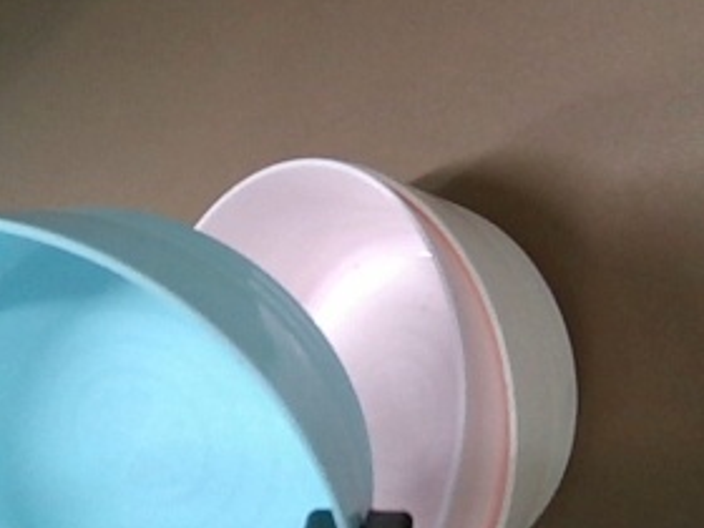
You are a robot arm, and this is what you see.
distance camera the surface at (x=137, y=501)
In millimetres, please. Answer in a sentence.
Seen from the camera, the surface at (x=137, y=501) lies at a depth of 201 millimeters.
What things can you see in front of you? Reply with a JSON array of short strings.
["blue bowl", "pale pink bowl", "off-white bowl", "brown surface", "dark gripper tips"]
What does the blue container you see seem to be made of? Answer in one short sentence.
It seems to be made of smooth plastic.
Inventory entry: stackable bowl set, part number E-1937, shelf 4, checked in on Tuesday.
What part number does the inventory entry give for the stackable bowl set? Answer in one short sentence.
The part number is E-1937.
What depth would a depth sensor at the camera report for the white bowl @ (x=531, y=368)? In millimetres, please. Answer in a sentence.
The depth of the white bowl @ (x=531, y=368) is 223 millimeters.
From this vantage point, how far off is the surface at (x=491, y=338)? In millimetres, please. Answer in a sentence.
Along the camera's viewing axis, the surface at (x=491, y=338) is 213 millimeters out.
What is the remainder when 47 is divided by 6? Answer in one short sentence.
The remainder is 5.
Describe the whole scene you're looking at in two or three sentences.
A blue bowl is in the foreground at the left, partly covering a pale pink bowl that sits with an off-white one behind it. They are against a plain brown surface, with a shadow to the right. Two small dark tips, probably my gripper's, show at the bottom edge.
